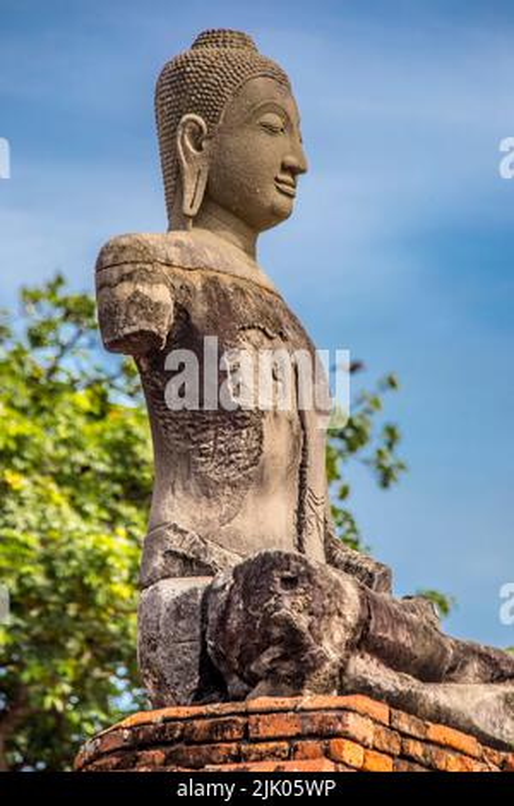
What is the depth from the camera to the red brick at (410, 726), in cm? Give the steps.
Opposite edges: (390, 717), (425, 732)
Physical size across the line of sight ≈ 15.5 cm
Apparent size = sqrt((425 - 390)^2 + (732 - 717)^2) = 38 px
Focal length ≈ 3230 px
Depth = focal length * physical size / apparent size = 3230 * 15.5 / 38 = 1317.5 cm
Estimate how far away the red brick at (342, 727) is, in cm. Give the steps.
Opposite edges: (301, 717), (373, 733)
Physical size across the line of sight ≈ 28.3 cm
Apparent size = sqrt((373 - 301)^2 + (733 - 717)^2) = 74 px
Depth = focal length * physical size / apparent size = 3230 * 28.3 / 74 = 1235.3 cm
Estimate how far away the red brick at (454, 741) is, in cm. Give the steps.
Opposite edges: (427, 728), (482, 750)
Physical size across the line of sight ≈ 24.3 cm
Apparent size = sqrt((482 - 427)^2 + (750 - 728)^2) = 59 px
Depth = focal length * physical size / apparent size = 3230 * 24.3 / 59 = 1330.3 cm
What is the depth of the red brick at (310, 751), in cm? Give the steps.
Opposite edges: (293, 750), (324, 750)
Physical size across the line of sight ≈ 11.7 cm
Apparent size = 324 - 293 = 31 px
Depth = focal length * physical size / apparent size = 3230 * 11.7 / 31 = 1219.1 cm
